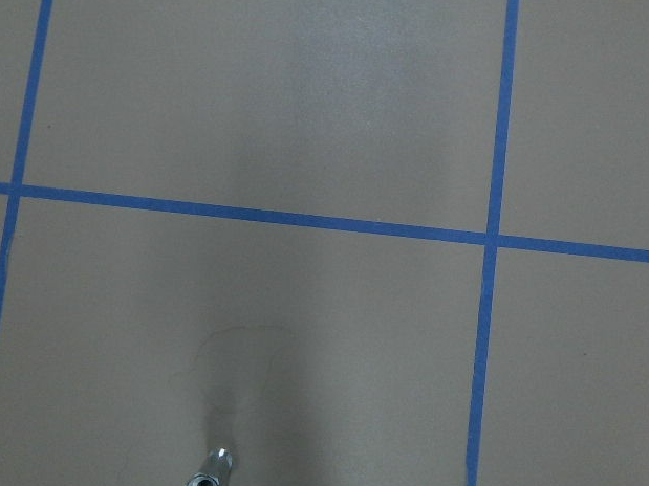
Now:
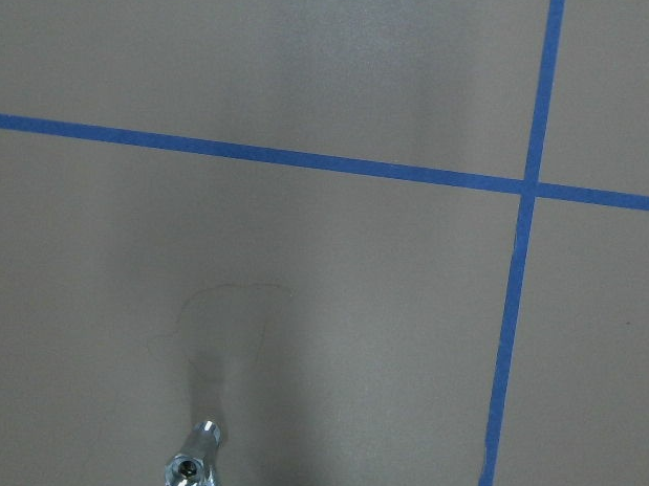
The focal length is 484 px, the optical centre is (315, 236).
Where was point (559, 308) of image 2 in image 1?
[524, 342]
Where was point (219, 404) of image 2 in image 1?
[231, 433]
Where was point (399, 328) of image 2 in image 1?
[386, 362]
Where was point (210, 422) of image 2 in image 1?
[223, 449]
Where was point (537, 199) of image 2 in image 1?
[498, 249]
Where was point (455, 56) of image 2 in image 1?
[424, 132]
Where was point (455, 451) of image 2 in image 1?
[440, 473]
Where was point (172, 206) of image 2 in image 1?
[191, 261]
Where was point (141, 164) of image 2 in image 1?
[166, 227]
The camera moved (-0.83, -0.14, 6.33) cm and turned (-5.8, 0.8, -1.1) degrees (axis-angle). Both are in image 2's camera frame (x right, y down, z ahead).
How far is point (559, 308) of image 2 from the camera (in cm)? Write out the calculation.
In image 1: (524, 342)
Lens distortion: small
Without the rotation = (524, 342) rotated by (5.8, -0.8, 1.1) degrees = (511, 295)
Disparity in x = 511 - 559 = -48 px
Pixels from centre = 511 - 315 = 196 px
Depth = (focal length * move right - pixels from centre * move ahead) / disparity = (484 * (-0.83) - 196 * 6.33) / (-48) = (-401.72 - 1240.68) / (-48) = -1642.4 / (-48) = 34.2 cm
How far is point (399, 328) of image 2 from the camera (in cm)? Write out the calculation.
In image 1: (386, 362)
Lens distortion: small
Without the rotation = (386, 362) rotated by (5.8, -0.8, 1.1) degrees = (376, 312)
Disparity in x = 376 - 399 = -23 px
Pixels from centre = 376 - 315 = 61 px
Depth = (focal length * move right - pixels from centre * move ahead) / disparity = (484 * (-0.83) - 61 * 6.33) / (-23) = (-401.72 - 386.13) / (-23) = -787.85 / (-23) = 34.3 cm
